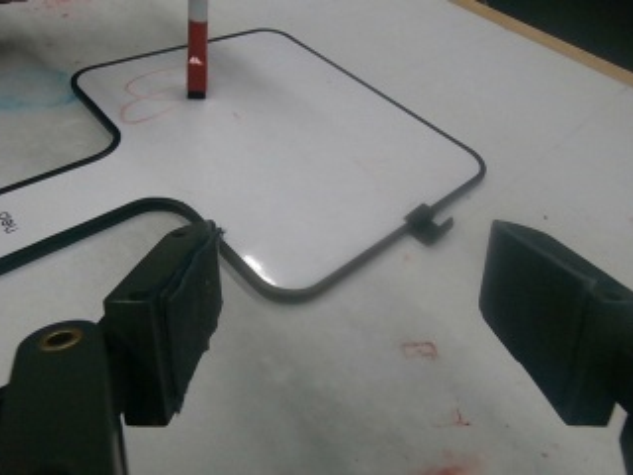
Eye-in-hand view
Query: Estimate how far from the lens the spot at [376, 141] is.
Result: Roughly 247 millimeters.
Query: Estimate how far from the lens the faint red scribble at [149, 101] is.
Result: Roughly 242 millimeters.
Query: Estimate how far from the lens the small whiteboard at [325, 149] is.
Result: Roughly 235 millimeters.
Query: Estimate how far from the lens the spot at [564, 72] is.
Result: Roughly 363 millimeters.
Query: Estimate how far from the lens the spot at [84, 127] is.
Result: Roughly 226 millimeters.
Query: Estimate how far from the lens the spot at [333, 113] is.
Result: Roughly 260 millimeters.
